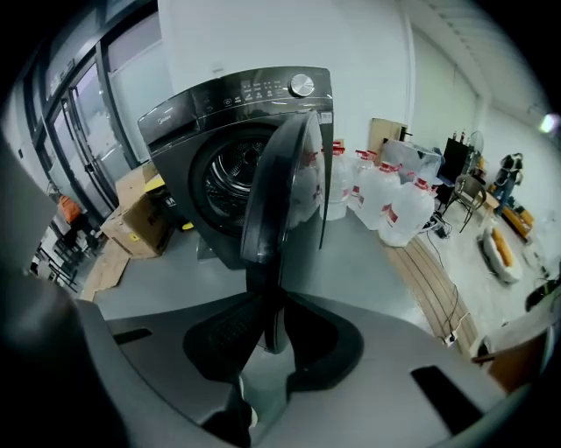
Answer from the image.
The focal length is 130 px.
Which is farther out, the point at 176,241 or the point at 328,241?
The point at 176,241
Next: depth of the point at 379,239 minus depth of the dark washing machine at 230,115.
Approximately 0.580 m
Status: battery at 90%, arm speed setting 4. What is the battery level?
90%
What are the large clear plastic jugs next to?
The jugs are next to the washing machine.
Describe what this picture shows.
A wide-angle view from a gripper shows a dark front-loading washing machine against a white wall, with cardboard boxes on one side and clear plastic jugs on the other.
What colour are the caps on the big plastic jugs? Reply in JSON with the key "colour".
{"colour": "red"}
